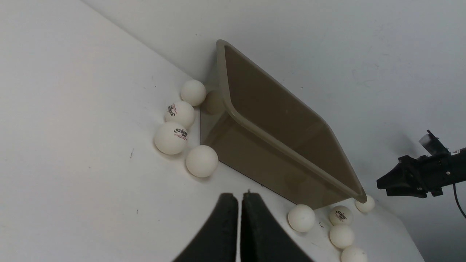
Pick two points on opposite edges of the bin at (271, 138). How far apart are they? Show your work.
Real size ~ 28.6 cm
Edge pixels: (205, 86), (345, 198)
Apparent size = sqrt((345 - 205)**2 + (198 - 86)**2) = 179 px
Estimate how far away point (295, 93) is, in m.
0.650
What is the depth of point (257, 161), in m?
0.468
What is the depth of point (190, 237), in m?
0.347
